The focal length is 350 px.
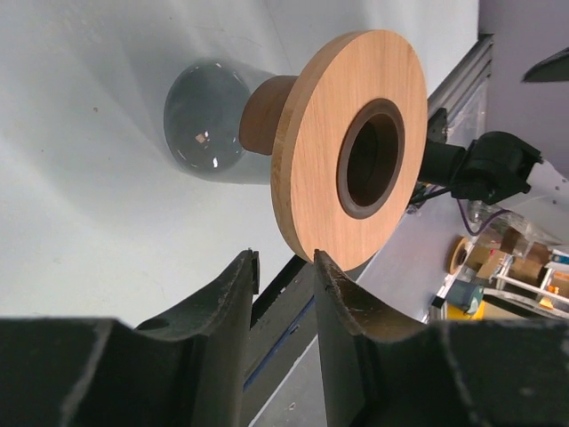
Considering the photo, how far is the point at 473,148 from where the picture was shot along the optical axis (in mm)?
462

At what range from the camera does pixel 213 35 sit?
24.9 cm

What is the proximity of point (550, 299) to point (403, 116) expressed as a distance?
429.0cm

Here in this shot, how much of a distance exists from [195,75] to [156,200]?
94mm

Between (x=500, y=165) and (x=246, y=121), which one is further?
(x=500, y=165)

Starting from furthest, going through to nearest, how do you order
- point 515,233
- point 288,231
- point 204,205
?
1. point 515,233
2. point 204,205
3. point 288,231

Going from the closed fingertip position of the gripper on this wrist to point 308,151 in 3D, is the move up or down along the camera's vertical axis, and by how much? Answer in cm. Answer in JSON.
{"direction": "up", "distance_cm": 4.4}

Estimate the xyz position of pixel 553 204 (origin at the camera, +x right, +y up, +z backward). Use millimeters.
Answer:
(326, 15, -421)

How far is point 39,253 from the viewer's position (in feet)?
0.68

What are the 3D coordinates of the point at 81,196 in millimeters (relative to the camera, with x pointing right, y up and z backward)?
(-129, 13, -216)

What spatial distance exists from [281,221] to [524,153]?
0.42m

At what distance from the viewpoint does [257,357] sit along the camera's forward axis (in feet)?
1.29

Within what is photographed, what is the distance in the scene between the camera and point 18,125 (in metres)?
0.18

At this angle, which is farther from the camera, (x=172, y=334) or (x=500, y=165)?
(x=500, y=165)

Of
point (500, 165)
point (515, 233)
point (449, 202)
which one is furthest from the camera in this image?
point (515, 233)

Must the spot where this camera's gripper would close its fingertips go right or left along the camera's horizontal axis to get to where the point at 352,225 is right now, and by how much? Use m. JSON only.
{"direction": "right", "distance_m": 0.036}

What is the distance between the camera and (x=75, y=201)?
0.21 m

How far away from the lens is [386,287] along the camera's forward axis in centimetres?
61.0

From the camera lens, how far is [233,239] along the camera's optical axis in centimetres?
31.9

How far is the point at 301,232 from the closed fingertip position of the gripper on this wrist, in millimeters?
14

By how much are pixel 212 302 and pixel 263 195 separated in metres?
0.25

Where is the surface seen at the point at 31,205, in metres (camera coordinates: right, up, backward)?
(-0.148, 0.006, -0.198)

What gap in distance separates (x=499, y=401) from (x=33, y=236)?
24.2 centimetres

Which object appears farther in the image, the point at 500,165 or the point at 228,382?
the point at 500,165

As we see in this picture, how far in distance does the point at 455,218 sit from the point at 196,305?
31.84 inches

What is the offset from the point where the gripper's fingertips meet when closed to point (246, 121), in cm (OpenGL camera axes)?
(-1.9, 6.7, -3.1)

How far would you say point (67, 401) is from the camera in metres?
0.03
